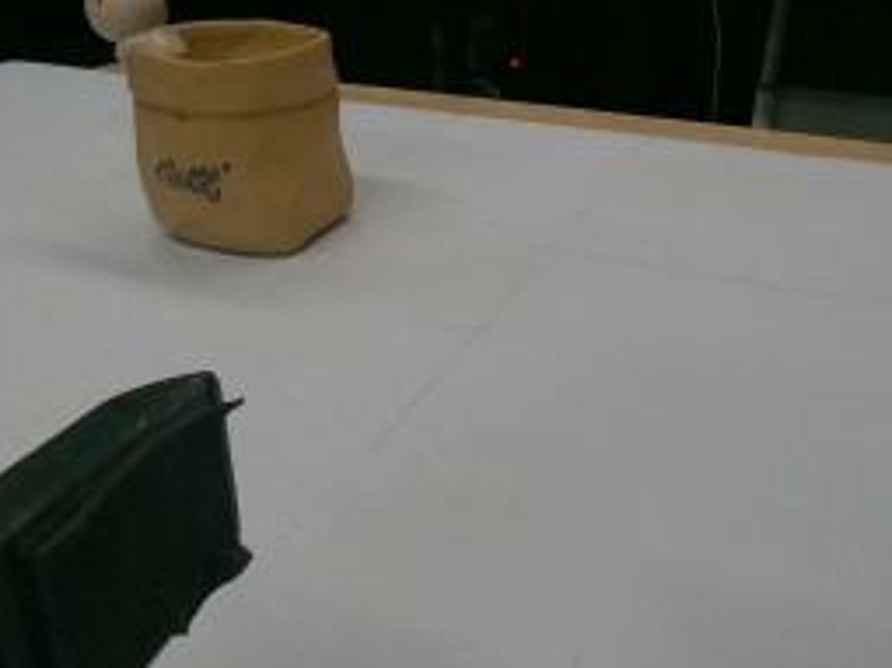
<question>Can the hand, opened 20 cm, get around the small tan pouch?</question>
<answer>yes</answer>
